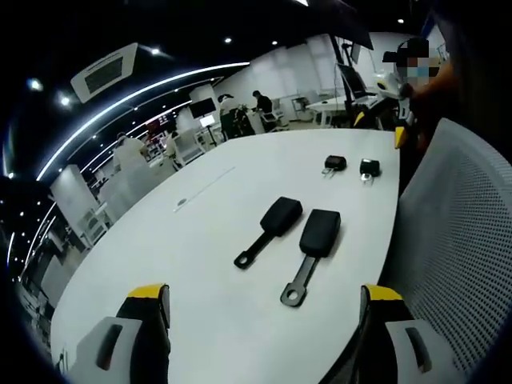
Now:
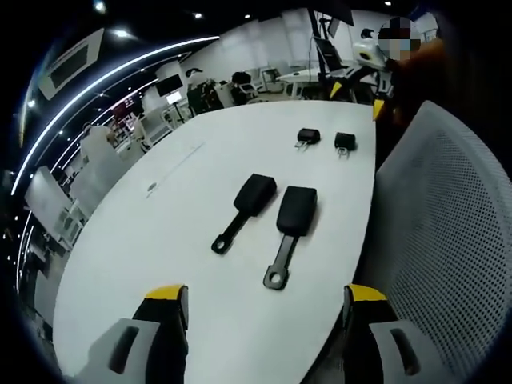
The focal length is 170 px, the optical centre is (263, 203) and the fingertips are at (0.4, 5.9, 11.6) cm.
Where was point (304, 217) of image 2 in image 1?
[327, 239]
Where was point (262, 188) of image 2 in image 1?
[288, 210]
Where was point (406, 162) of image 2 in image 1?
[426, 184]
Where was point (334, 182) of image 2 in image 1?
[358, 207]
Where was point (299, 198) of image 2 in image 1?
[323, 220]
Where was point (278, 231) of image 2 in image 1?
[300, 251]
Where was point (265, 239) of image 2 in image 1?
[287, 258]
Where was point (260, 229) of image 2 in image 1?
[283, 248]
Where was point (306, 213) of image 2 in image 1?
[328, 235]
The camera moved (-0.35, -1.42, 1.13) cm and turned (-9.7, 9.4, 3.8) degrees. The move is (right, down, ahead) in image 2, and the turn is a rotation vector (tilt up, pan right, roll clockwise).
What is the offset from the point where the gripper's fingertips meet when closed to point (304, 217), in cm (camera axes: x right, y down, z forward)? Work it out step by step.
Same point in image 1: (327, 239)
Lens distortion: too large to triangulate
Depth ≈ 23.1 cm
Right of the camera ≈ 5.8 cm
Down from the camera ≈ 1.9 cm
From the fingertips = (right, down, depth) - fingertips = (5.8, 1.9, 23.1) - (0.4, 5.9, 11.6) = (5.4, -4.0, 11.5) cm
Between the fingers? no
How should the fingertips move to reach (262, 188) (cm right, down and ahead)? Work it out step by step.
Same point in image 1: (288, 210)
Lens distortion: small
With the camera's turn undone = (288, 210) rotated by (9.7, -9.4, -3.8) degrees = (259, 180)
Disparity in y = 180 - 188 = -8 px, too small to triangulate
Depth ≈ 28.6 cm
Right of the camera = (x - centre x) × depth / focal length = (262 - 263) × 28.6 / 170 = -0.2 cm
Down from the camera = (y - centre y) × depth / focal length = (188 - 203) × 28.6 / 170 = -2.5 cm
From the fingertips = (right, down, depth) - fingertips = (-0.2, -2.5, 28.6) - (0.4, 5.9, 11.6) = (-0.6, -8.4, 17.0) cm
Between the fingers? no
